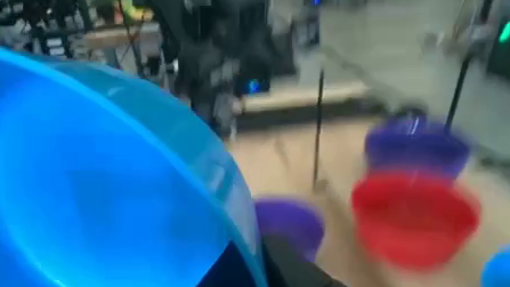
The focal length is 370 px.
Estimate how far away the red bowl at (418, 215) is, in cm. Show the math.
Real size ≈ 11.0 cm
Edge pixels: (415, 174), (415, 269)
Size in the image = 269 − 174 = 95 px
Distance from the camera = focal length × real size / size in the image = 370 × 11.0 / 95 = 42.8 cm
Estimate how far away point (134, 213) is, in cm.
13.7
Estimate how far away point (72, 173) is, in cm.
13.3
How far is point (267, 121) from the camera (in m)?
0.859
